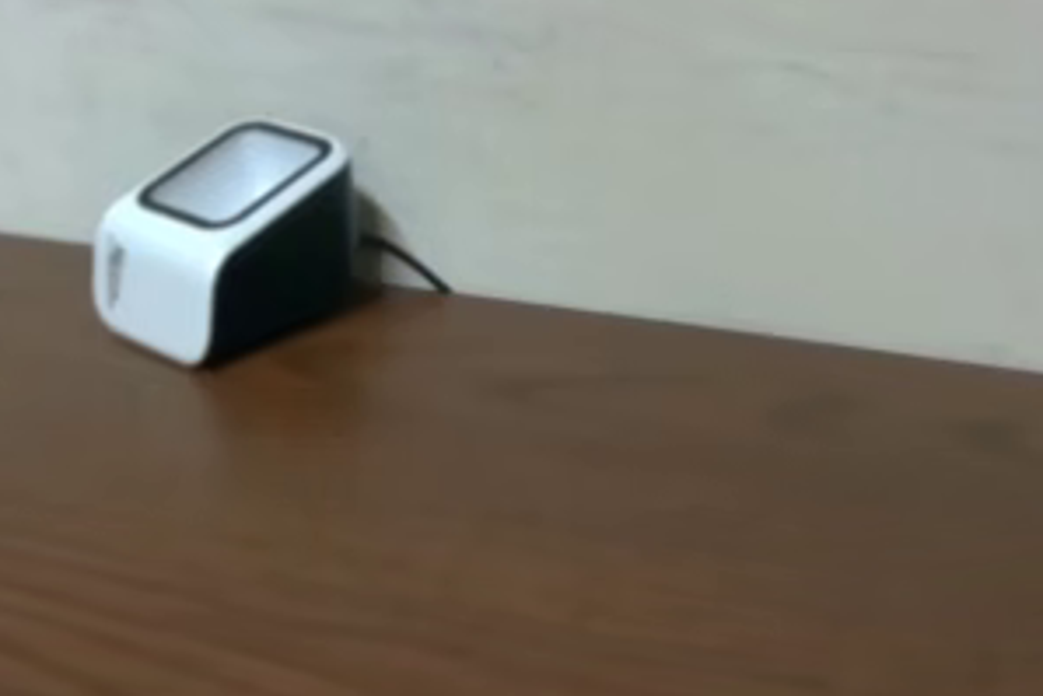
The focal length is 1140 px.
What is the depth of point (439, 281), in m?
0.621
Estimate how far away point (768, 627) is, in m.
0.391
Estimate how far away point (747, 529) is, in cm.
44.3
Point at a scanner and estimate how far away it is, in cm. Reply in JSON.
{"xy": [218, 243], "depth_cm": 49.9}
